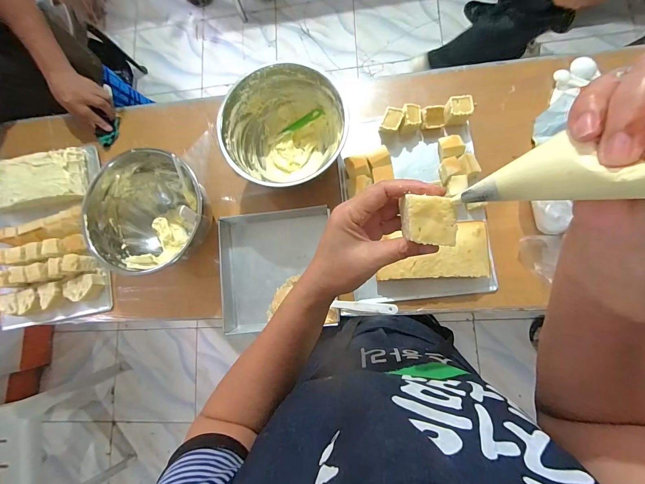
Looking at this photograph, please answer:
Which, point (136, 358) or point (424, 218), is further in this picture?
point (136, 358)

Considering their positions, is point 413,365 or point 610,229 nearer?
point 610,229

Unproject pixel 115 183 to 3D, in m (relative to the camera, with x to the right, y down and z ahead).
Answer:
(-0.374, -0.105, 0.536)

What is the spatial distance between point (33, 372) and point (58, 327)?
0.206m

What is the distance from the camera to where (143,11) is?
1.466 meters

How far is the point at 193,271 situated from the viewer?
597mm

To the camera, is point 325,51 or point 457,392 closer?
point 457,392

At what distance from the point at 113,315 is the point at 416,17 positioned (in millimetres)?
1625

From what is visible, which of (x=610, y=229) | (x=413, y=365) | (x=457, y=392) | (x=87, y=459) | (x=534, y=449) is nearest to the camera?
(x=610, y=229)

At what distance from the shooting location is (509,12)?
0.886m

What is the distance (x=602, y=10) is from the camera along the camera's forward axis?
1225mm

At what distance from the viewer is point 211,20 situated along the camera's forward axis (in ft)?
4.800

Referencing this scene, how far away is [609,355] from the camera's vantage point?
19.6cm

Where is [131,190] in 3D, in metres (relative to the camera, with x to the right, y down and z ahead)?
(-0.361, -0.097, 0.560)

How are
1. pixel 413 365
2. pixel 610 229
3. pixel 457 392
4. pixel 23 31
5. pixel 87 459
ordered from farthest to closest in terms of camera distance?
pixel 87 459 > pixel 23 31 > pixel 413 365 > pixel 457 392 > pixel 610 229

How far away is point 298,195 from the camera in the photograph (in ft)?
1.977

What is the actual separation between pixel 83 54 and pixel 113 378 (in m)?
1.235

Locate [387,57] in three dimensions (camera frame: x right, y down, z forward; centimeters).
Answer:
(29.9, -84.5, 135.4)

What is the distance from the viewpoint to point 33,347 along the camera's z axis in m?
1.231

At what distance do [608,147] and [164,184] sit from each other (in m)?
0.629

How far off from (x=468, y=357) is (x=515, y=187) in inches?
47.66

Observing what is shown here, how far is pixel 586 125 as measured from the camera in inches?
5.43

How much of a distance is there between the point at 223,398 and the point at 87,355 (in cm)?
142.4
